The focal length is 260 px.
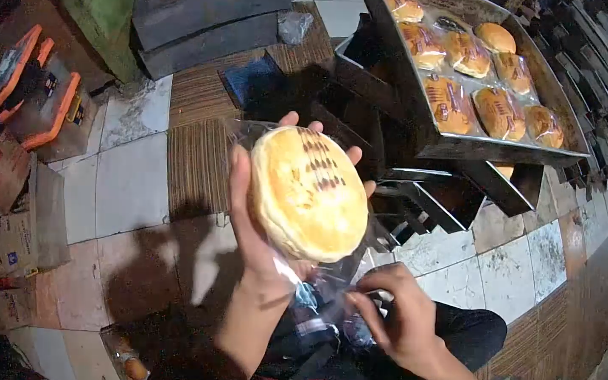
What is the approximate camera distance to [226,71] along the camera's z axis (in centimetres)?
108.7

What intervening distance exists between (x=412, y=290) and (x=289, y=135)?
160 mm

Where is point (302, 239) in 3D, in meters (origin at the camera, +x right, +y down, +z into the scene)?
(-0.001, 0.033, 0.169)

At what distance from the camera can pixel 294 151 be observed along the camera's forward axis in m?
0.197

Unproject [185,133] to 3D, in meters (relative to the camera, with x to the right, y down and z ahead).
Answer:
(-0.487, -0.239, 0.977)

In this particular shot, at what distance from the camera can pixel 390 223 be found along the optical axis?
0.744 meters

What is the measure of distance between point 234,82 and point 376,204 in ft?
2.658

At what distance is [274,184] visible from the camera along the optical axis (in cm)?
17.0

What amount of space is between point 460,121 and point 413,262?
735mm

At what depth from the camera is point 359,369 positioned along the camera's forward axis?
35.0 centimetres

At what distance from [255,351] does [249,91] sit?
104.0cm

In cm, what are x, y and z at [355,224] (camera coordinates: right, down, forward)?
(4.1, 2.7, 20.4)

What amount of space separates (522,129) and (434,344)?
346 mm

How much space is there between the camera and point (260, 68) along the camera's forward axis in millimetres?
1095

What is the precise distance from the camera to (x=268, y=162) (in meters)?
0.174

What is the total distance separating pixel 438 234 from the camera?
3.059 ft

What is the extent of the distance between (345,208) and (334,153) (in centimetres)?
4.8

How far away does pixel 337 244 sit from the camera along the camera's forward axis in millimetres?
184
